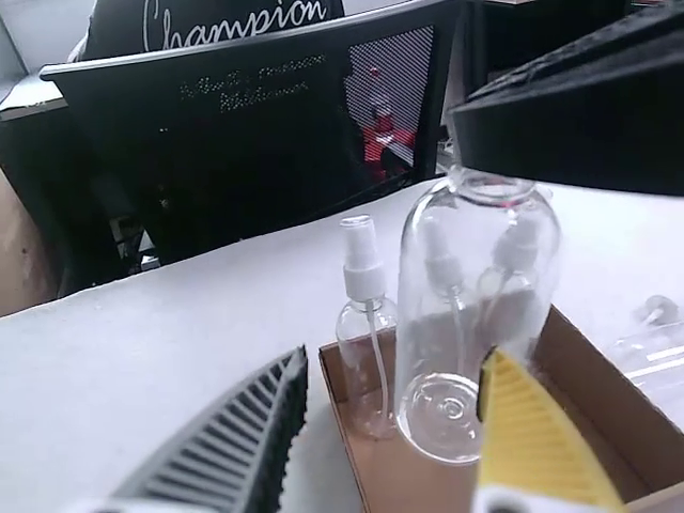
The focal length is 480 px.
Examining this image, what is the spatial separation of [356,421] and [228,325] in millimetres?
166

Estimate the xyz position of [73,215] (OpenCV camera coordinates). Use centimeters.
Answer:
(-91.9, -14.5, 165.5)

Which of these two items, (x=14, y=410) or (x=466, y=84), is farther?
(x=466, y=84)

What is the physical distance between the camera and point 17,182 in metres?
1.34

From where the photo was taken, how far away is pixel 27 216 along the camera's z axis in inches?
52.39

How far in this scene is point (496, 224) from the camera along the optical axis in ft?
0.53

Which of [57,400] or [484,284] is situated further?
[57,400]

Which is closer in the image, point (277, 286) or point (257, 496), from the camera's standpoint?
point (257, 496)

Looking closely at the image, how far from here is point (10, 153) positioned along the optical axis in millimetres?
1351

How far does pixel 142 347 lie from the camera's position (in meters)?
0.43

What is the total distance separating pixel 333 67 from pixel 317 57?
27 mm

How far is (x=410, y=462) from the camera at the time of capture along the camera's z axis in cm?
29.7

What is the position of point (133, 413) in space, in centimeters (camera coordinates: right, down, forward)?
(-15.8, 11.7, 36.5)

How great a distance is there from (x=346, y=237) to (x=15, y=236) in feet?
4.19

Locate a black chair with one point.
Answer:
[245,119]

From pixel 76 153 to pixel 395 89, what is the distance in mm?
1311

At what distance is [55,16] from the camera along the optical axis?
5.593 ft

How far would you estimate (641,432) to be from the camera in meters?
0.27

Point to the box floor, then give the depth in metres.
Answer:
(407, 480), 0.289 metres
